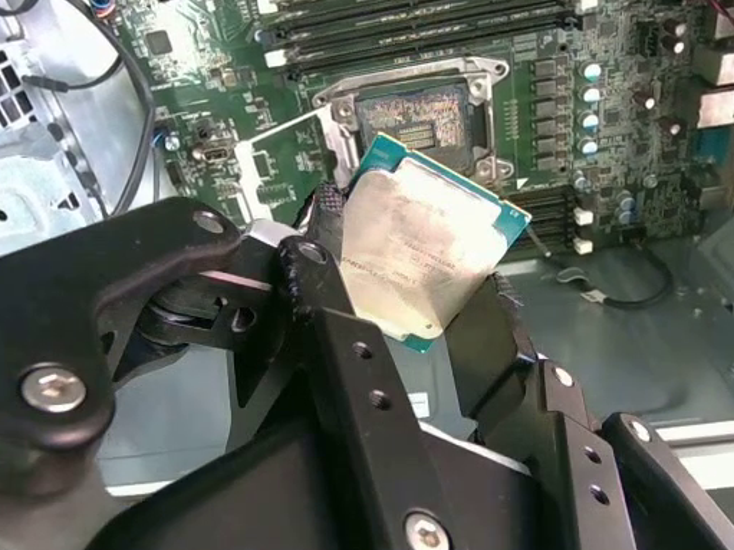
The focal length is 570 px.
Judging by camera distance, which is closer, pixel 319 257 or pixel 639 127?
pixel 319 257

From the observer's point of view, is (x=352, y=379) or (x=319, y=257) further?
(x=319, y=257)

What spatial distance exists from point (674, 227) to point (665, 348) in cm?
9.8

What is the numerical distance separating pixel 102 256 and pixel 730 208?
0.321 meters

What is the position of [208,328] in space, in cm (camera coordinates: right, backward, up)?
(-2.9, -10.5, -1.0)

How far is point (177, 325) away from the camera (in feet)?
0.332

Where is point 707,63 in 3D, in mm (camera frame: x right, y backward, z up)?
(163, -273, 101)

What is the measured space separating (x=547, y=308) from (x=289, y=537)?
287mm

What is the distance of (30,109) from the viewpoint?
314 millimetres

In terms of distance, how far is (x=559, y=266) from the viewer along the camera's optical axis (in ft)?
1.150

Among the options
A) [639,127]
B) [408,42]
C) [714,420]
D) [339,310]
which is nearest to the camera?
[339,310]

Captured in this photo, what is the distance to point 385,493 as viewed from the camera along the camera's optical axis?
0.063 m

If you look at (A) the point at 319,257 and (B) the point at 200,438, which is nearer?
(A) the point at 319,257

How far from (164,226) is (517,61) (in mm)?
245

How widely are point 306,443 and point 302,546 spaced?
15 mm

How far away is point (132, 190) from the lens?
0.283 m

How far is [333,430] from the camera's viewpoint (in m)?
0.074

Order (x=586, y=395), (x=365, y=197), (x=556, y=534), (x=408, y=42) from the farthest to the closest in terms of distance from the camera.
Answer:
(x=408, y=42), (x=586, y=395), (x=365, y=197), (x=556, y=534)

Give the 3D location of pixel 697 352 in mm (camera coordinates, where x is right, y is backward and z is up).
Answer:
(159, -271, -37)

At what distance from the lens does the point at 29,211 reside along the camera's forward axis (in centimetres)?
25.4

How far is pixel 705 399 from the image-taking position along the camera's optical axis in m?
0.242

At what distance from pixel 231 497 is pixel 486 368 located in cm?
8.3

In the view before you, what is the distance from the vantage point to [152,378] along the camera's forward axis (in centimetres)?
33.0
